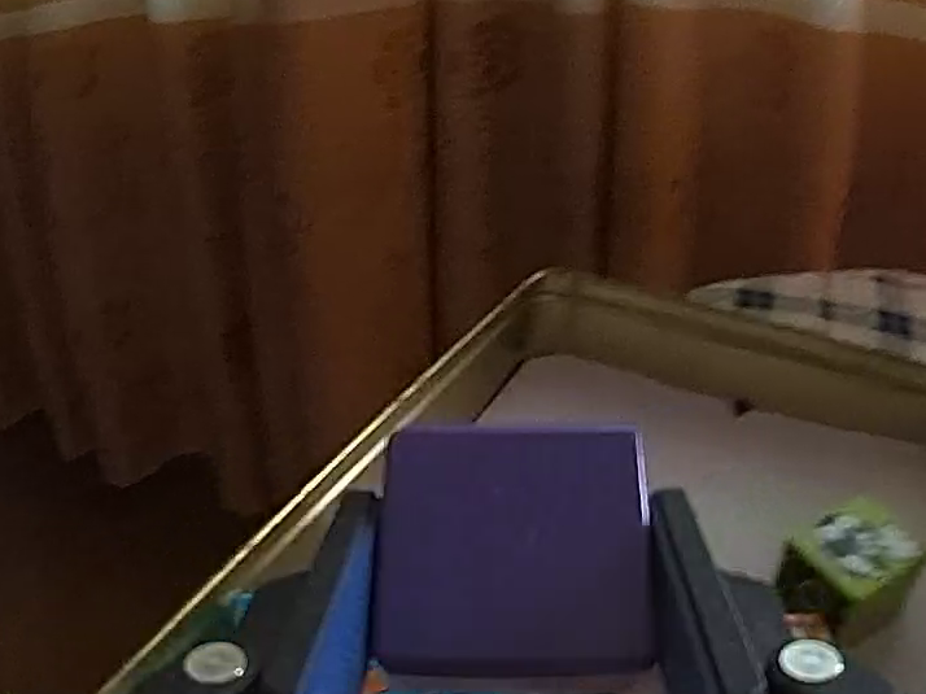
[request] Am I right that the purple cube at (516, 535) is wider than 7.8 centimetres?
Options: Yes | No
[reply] No
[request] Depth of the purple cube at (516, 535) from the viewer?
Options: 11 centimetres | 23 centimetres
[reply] 11 centimetres
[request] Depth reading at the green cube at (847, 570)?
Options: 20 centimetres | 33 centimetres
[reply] 20 centimetres
